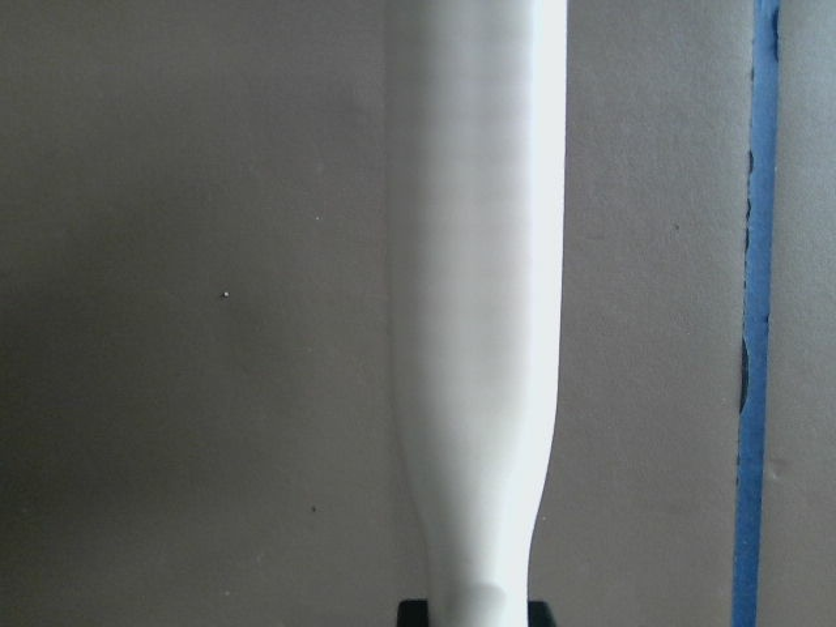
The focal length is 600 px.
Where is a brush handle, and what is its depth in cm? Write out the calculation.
Pixel: (474, 65)
Opposite edges: (391, 313), (558, 313)
Size in the image = 558 − 391 = 167 px
True size ≈ 3.3 cm
Distance = focal length × true size / size in the image = 600 × 3.3 / 167 = 11.9 cm
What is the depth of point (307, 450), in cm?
23.8
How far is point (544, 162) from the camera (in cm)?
11.2
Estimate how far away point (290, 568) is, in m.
0.24
